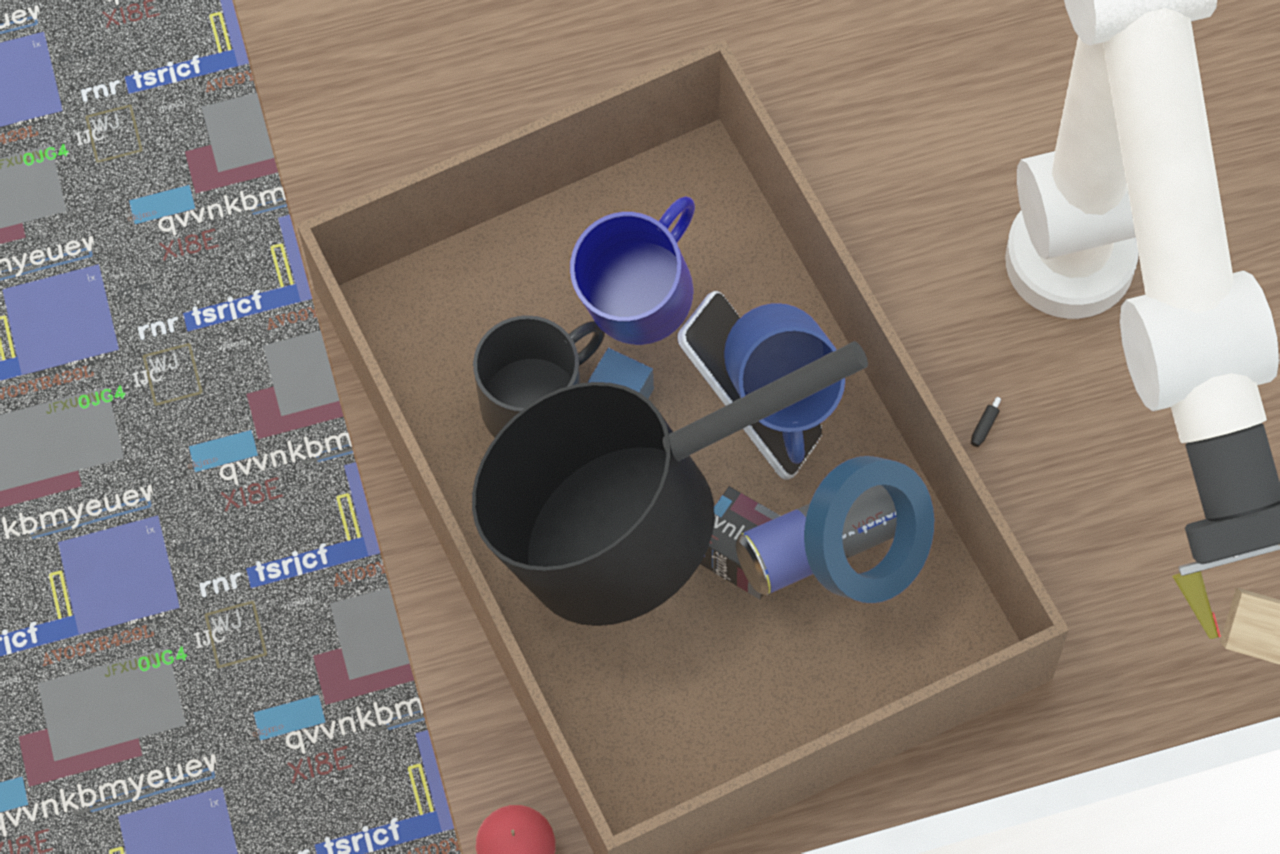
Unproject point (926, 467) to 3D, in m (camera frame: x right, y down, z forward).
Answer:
(0.240, 0.034, 2.448)

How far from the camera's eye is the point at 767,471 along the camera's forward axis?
8.104 ft

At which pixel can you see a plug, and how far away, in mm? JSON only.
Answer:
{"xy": [985, 423], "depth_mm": 2474}

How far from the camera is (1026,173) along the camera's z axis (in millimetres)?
2425

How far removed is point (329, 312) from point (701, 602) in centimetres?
40.9

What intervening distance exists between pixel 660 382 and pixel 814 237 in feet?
0.596

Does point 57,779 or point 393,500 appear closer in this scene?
point 393,500

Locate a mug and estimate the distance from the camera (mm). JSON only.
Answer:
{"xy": [775, 355], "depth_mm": 2410}

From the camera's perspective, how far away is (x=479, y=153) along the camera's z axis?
8.092 feet

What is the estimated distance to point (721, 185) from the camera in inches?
101.65

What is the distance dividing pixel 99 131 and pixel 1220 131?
158.3 cm

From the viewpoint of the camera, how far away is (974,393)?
2.499 metres

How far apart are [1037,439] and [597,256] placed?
1.328ft

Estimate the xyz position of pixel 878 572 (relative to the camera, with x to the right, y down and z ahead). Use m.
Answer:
(0.190, 0.116, 2.333)

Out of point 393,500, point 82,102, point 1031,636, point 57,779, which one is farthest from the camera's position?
point 82,102

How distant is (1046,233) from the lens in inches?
94.76

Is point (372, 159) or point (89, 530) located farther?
point (89, 530)

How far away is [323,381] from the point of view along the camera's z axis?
3.492m

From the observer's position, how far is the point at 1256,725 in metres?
1.840
